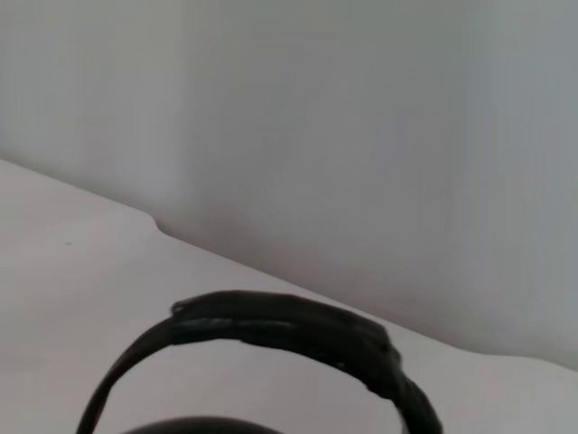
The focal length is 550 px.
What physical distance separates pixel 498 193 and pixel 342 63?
152 mm

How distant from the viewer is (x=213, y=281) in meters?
0.463

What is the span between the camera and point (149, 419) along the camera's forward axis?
320mm

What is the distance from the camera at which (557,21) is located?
0.340 meters

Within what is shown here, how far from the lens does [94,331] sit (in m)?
0.388

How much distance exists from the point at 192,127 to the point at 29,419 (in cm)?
30.5

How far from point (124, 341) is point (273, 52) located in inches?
10.01

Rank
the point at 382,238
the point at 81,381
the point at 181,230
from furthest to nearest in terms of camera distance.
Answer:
1. the point at 181,230
2. the point at 382,238
3. the point at 81,381

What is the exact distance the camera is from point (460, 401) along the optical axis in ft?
1.139

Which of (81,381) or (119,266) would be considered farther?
(119,266)

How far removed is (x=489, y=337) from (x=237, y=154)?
0.269 metres

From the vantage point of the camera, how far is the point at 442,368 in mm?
377

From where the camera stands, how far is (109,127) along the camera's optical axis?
23.76 inches

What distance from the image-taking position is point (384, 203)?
44.2 centimetres

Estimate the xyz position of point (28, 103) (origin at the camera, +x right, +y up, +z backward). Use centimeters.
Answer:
(-32.9, 14.2, -68.1)

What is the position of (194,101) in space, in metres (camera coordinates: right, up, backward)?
(-0.096, 0.111, -0.521)

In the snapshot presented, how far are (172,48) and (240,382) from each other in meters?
0.320

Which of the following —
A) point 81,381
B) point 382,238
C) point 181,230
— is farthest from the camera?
point 181,230

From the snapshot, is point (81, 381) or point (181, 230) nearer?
point (81, 381)

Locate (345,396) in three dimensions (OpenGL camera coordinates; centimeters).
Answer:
(3.1, -11.1, -34.3)

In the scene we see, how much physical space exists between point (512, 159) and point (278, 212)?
0.211 m

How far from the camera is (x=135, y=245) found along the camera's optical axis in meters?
0.517

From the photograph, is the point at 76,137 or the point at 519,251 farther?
the point at 76,137
